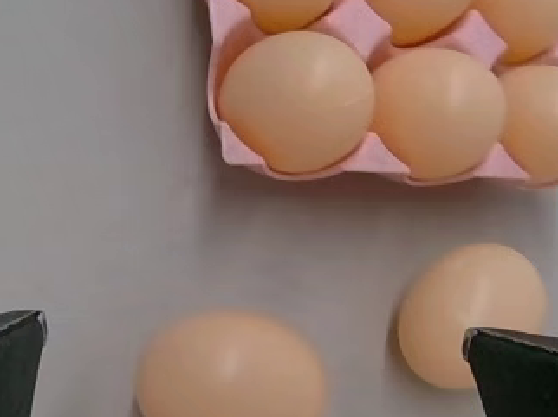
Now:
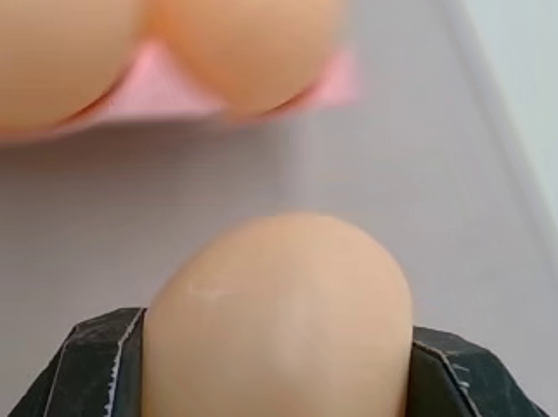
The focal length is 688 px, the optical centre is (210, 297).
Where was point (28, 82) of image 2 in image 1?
[444, 155]
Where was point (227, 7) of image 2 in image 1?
[542, 122]
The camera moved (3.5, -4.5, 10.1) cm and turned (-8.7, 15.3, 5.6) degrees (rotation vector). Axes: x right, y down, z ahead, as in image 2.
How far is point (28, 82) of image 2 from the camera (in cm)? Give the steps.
Match in image 1: (444, 155)
Lens distortion: small
With the camera's turn undone = (444, 155) rotated by (8.7, -15.3, -5.6) degrees = (238, 38)
Parallax in x = 238 − 28 = 210 px
Pixels from centre = 238 − 210 = 28 px
Depth = (focal length × move right − pixels from centre × move ahead) ÷ parallax = (688 × 3.5 − 28 × 10.1) ÷ 210 = (2408 − 282.8) ÷ 210 = 2125.2 ÷ 210 = 10.1 cm
